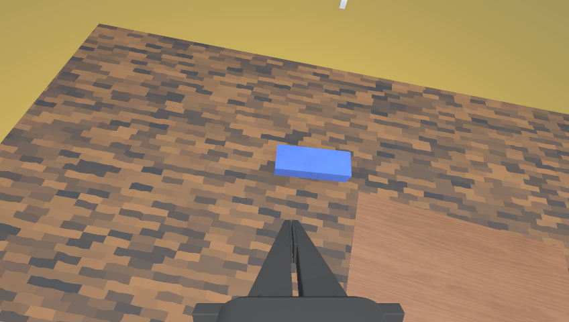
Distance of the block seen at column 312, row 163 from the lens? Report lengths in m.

Depth: 0.298m.

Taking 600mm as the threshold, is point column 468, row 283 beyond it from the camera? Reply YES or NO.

NO

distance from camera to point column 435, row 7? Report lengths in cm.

Estimated at 172.3cm.

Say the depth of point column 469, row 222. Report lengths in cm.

Its depth is about 30.5cm.

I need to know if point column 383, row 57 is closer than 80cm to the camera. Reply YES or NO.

NO

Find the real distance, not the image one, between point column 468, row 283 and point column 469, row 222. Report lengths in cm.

The distance is about 7.6cm.

